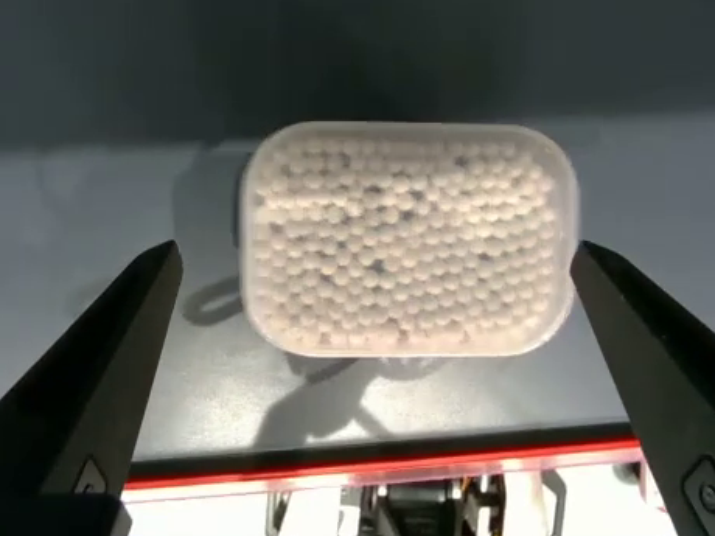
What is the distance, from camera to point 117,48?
207mm

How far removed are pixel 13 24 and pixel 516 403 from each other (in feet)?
0.865

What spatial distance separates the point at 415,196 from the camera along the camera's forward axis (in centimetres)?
13.8

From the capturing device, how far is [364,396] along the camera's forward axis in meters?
0.220

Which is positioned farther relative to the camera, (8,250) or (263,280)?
(8,250)

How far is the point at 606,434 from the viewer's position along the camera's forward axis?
9.07 inches

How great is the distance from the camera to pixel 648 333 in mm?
97

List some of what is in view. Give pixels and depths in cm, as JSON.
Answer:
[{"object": "swab box", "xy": [408, 238], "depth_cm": 13.9}]

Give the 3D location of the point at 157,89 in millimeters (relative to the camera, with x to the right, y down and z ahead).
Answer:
(-82, -74, 209)

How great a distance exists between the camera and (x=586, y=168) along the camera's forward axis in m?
0.223

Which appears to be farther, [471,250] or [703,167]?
[703,167]

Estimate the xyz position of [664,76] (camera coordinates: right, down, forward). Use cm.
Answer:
(13.2, -8.2, 22.5)

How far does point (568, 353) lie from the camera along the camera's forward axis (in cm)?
22.4

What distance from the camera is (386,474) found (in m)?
0.225

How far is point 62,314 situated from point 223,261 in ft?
0.232

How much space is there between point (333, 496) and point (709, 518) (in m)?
0.174

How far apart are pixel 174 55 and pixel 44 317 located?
12.2cm

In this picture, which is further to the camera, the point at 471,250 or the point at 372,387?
the point at 372,387
